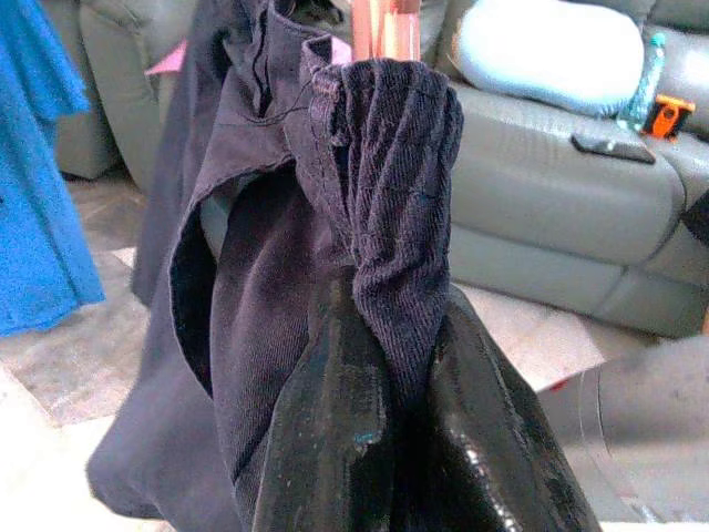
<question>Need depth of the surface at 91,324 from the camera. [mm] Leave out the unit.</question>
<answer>914</answer>
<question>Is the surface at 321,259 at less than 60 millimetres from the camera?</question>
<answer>No</answer>
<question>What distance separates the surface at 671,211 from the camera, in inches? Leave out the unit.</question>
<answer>36.3</answer>
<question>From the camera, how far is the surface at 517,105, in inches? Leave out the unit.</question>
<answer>40.6</answer>
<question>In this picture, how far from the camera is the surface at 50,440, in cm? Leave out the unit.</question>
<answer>75.6</answer>
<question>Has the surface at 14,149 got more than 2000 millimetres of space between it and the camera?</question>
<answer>No</answer>
